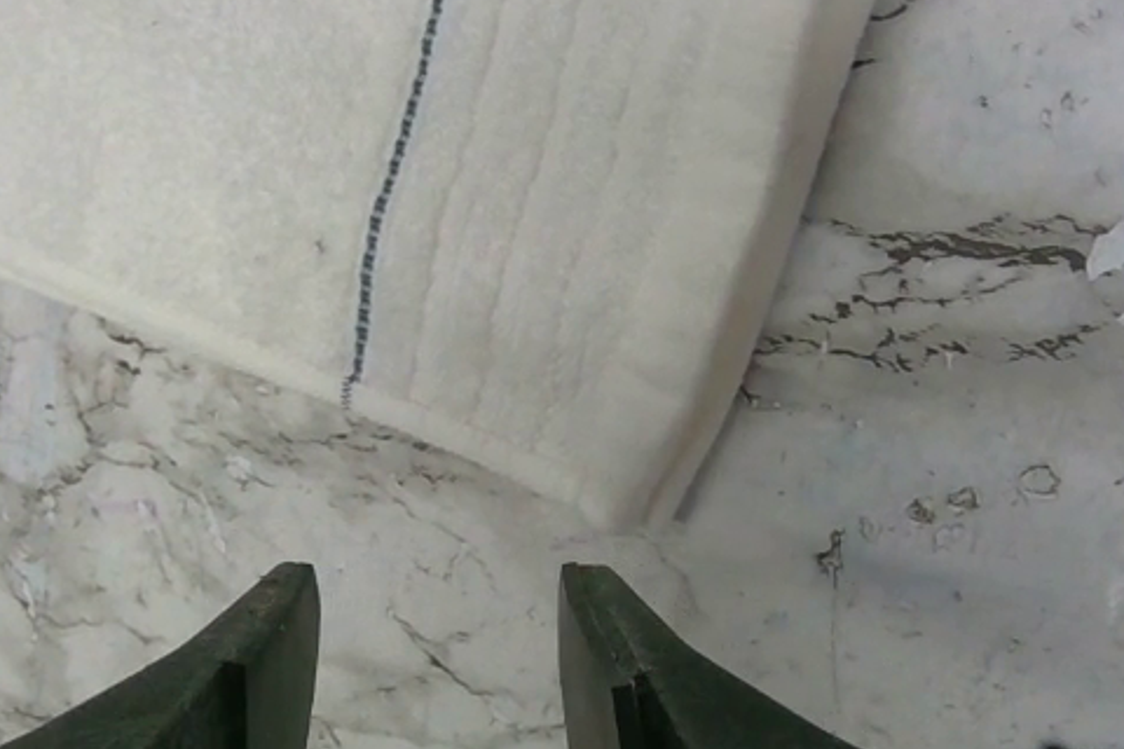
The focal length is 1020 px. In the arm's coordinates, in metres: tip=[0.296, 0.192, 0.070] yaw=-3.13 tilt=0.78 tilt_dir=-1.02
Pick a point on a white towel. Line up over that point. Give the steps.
White towel: at (387, 134)
Spot straight below the gripper: (583, 488)
Error right in the picture: about -0.041 m
Error up in the picture: about 0.067 m
Picture right, in the arm's axes = (cos(yaw), sin(yaw)) = (cos(-3.13), sin(-3.13)) = (-1.000, -0.012)
Picture up, in the arm's axes = (-sin(yaw), cos(yaw)) = (0.012, -1.000)
Move = error right * picture right + error up * picture up = -0.041 * (-1.000, -0.012) + 0.067 * (0.012, -1.000) = (0.042, -0.067) m
New position = tip + move = (0.296, 0.192) + (0.042, -0.067) = (0.338, 0.125) m
Length of the move = sqrt(0.042^2 + (-0.067)^2) = 0.079 m
Lined up to begin with (within 0.02 m)? 0.079 >= 0.02, so no
